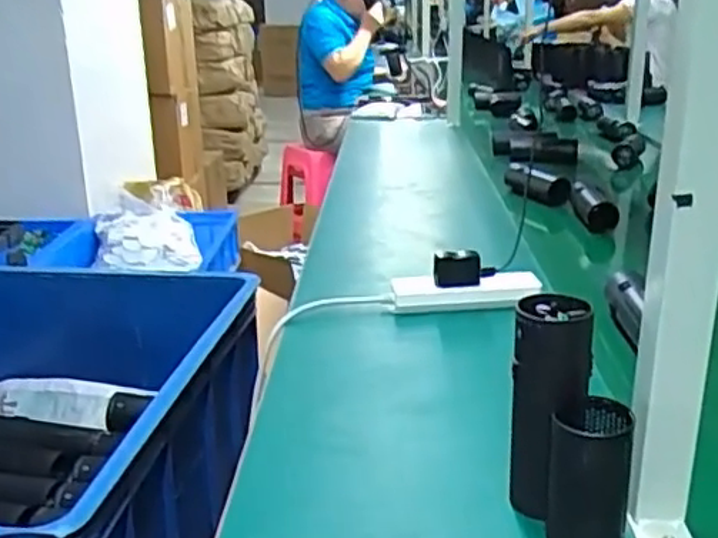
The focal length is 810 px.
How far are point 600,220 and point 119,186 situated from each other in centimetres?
130.7

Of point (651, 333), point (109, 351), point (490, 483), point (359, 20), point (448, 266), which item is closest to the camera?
point (651, 333)

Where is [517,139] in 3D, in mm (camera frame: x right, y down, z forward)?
(381, -312, 1931)

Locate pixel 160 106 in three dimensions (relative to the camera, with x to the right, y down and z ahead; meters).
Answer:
(-0.627, -0.514, 2.606)

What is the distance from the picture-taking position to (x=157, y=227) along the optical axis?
2060mm

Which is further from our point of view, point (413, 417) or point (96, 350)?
point (96, 350)

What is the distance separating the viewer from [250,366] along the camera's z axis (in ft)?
3.532

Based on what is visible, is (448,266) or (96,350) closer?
(448,266)

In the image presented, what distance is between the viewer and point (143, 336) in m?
1.113

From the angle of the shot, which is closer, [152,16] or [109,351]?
[109,351]

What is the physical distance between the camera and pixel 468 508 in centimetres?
60.2

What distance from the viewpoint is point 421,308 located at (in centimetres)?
97.9

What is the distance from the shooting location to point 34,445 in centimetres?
102.1

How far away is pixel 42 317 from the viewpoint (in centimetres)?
115.7

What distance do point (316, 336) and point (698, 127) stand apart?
0.540 m

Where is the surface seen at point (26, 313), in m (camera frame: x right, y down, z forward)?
(-0.469, 0.063, 1.162)

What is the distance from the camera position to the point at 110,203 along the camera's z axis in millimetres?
2086

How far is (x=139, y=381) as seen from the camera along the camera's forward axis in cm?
111.9

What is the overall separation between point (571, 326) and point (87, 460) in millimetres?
675

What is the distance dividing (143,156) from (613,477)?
187.9cm

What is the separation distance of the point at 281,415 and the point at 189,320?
0.372 meters

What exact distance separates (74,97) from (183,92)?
0.630 meters

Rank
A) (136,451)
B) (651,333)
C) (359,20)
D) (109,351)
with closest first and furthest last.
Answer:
(651,333) < (136,451) < (109,351) < (359,20)
